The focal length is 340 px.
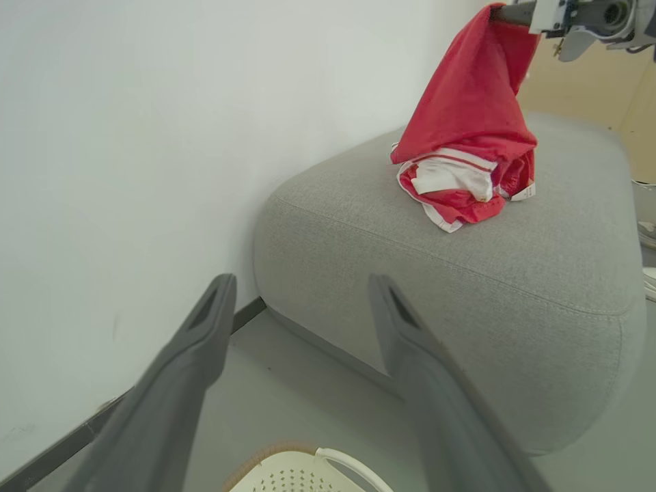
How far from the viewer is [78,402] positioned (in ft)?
1.591

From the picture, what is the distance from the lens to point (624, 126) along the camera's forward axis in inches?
60.90

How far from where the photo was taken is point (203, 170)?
0.518 meters

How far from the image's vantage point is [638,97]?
147.2cm

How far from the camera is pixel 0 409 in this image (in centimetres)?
39.3

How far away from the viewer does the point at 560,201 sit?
50.9 cm

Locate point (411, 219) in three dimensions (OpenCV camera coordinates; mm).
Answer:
(116, -36, 470)

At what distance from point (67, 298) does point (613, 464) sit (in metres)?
0.863

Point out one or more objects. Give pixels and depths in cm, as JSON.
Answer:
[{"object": "grey seat", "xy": [487, 273], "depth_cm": 40.9}]

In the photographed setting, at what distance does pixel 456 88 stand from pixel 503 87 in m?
0.059

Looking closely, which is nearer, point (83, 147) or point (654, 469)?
point (83, 147)

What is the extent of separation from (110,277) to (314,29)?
54.2cm

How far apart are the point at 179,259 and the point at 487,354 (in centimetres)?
47.4

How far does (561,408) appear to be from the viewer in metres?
0.400

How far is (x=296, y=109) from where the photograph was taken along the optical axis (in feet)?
2.093

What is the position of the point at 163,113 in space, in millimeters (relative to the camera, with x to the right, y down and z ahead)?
(-221, -178, 431)

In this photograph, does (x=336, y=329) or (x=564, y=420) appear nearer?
(x=564, y=420)
